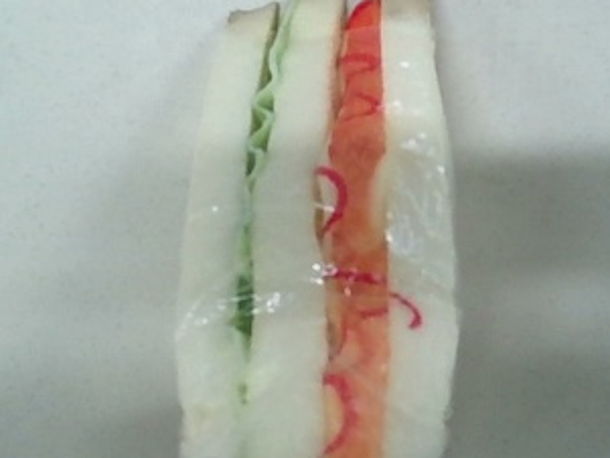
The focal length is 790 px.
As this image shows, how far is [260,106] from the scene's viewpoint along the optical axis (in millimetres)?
160

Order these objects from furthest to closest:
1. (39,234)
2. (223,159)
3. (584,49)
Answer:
(39,234)
(584,49)
(223,159)

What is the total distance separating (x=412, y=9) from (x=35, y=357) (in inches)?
5.18

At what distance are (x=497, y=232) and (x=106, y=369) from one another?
10.8 cm

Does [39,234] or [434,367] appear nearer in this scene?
[434,367]

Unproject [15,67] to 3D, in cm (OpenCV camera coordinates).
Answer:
(-7.0, -4.0, 19.8)

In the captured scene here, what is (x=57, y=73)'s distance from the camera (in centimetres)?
19.7

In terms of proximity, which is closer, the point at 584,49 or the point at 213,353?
the point at 213,353

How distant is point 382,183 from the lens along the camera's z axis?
5.51 inches

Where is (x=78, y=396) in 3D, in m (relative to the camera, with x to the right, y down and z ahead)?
(-0.059, 0.044, 0.215)

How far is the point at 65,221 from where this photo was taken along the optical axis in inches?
8.08

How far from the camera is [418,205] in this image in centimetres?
13.7

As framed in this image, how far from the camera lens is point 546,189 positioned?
192 mm

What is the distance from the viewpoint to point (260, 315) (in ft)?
0.427

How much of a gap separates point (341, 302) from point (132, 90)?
0.095 metres

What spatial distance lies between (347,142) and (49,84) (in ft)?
0.293

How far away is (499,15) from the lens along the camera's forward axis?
0.185 meters
